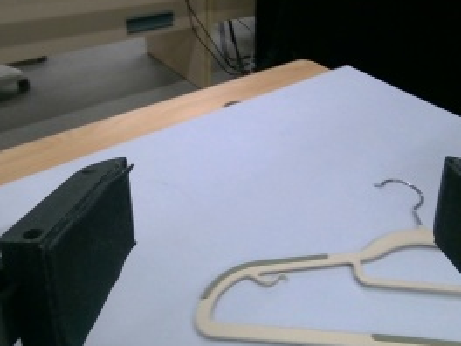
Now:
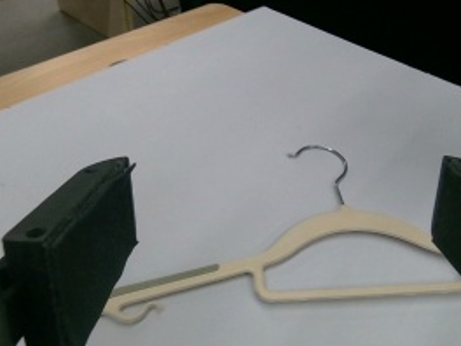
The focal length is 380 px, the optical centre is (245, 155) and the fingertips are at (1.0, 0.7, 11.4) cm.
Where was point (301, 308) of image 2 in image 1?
[391, 293]
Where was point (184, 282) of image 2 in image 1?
[303, 263]
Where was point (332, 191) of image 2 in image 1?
[411, 215]
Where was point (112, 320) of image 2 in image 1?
[255, 281]
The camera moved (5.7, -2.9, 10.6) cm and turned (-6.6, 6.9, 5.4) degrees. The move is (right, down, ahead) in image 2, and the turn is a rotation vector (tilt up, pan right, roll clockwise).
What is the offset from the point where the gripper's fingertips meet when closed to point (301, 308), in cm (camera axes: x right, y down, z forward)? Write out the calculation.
Match in image 1: (391, 293)
Lens distortion: small
Corrected for the turn = (391, 293) rotated by (6.6, -6.9, -5.4) degrees = (346, 230)
Disparity in y = 230 - 308 = -78 px
Pixels from centre = 230 - 155 = 75 px
Depth = (focal length * move down - pixels from centre * move ahead) / disparity = (380 * (-2.9) - 75 * 10.6) / (-78) = (-1102 - 795) / (-78) = -1897 / (-78) = 24.3 cm
Right of the camera = (x - centre x) * depth / focal length = (301 - 245) * 24.3 / 380 = 3.6 cm
Down from the camera = (y - centre y) * depth / focal length = (308 - 155) * 24.3 / 380 = 9.8 cm
Offset = (right, down, depth) - fingertips = (3.6, 9.8, 24.3) - (1.0, 0.7, 11.4) = (2.6, 9.1, 12.9) cm
Between the fingers? no
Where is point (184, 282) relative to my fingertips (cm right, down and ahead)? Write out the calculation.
Match in image 1: (303, 263)
Lens distortion: small
Corrected for the turn = (303, 263) rotated by (6.6, -6.9, -5.4) degrees = (263, 212)
Disparity in x = 263 - 184 = 79 px
Pixels from centre = 263 - 245 = 18 px
Depth = (focal length * move right - pixels from centre * move ahead) / disparity = (380 * 5.7 - 18 * 10.6) / 79 = (2166 - 190.8) / 79 = 1975.2 / 79 = 25.0 cm
Right of the camera = (x - centre x) * depth / focal length = (184 - 245) * 25.0 / 380 = -4.0 cm
Down from the camera = (y - centre y) * depth / focal length = (282 - 155) * 25.0 / 380 = 8.4 cm
Offset = (right, down, depth) - fingertips = (-4.0, 8.4, 25.0) - (1.0, 0.7, 11.4) = (-5.0, 7.7, 13.6) cm
Between the fingers? no
